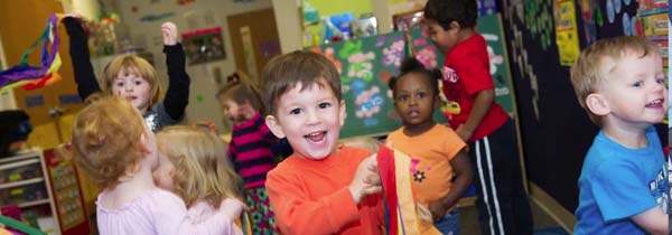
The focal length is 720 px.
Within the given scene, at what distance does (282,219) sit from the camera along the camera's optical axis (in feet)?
5.46

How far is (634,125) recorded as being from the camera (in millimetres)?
1680

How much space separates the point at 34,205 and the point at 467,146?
4.17 meters

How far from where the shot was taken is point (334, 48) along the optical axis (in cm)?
503

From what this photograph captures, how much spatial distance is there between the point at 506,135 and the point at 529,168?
6.89 feet

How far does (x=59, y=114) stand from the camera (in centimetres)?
685

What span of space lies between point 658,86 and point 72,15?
7.59ft

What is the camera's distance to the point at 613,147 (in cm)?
167

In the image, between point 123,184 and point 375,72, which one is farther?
point 375,72

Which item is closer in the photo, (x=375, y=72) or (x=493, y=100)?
(x=493, y=100)

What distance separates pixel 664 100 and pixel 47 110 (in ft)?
20.2

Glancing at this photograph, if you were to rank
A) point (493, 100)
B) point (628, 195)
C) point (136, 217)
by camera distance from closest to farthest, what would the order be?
1. point (628, 195)
2. point (136, 217)
3. point (493, 100)

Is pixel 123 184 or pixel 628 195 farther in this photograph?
pixel 123 184

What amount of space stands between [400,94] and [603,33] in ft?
2.83

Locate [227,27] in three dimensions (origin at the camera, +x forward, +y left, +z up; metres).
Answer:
(9.08, 1.36, 1.14)

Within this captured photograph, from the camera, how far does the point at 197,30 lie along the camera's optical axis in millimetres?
9109

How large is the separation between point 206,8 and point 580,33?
6510mm

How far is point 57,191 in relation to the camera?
598 cm

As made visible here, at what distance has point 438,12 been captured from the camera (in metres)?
3.13

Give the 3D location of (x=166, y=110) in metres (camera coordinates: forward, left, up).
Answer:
(2.89, 0.68, 0.03)

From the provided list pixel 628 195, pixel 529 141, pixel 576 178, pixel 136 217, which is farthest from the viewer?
pixel 529 141

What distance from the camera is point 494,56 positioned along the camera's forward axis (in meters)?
4.95

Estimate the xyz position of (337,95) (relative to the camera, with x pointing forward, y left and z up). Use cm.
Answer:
(176, 0, 5)
